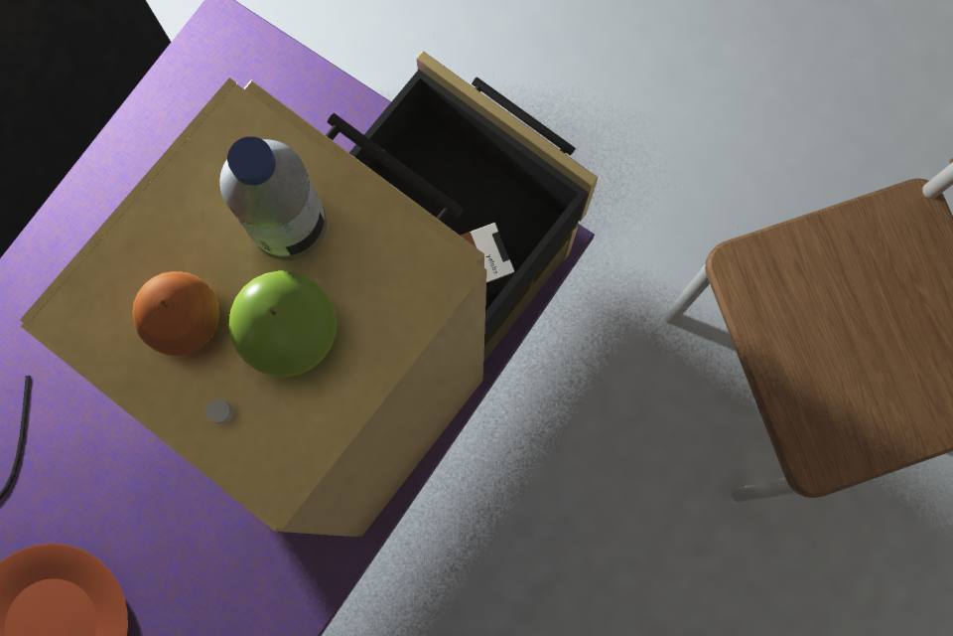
1. Give the 3D distance separating point <740, 430> and the bottle at <273, 198>. Reply in plain English.
It's about 1657 mm.
2. Under 400 mm from the camera, the cap at <219, 411>? Answer yes or no.
No
3. Okay, the bottle at <273, 198> versus point <923, 523>: which one's closer to the camera? Reply in plain English.
The bottle at <273, 198>, it seems.
4. How distant is point <667, 150> from the cap at <219, 411>? Reply in plain English.
Somewhere around 1687 mm.
5. Next, the distance between point <431, 236> and point <923, 523>. Reply in plain English.
It's about 1679 mm.
6. Work out how far point <740, 430> is from the camera's viewpoint. Reply in plain English.
That's 2260 mm.
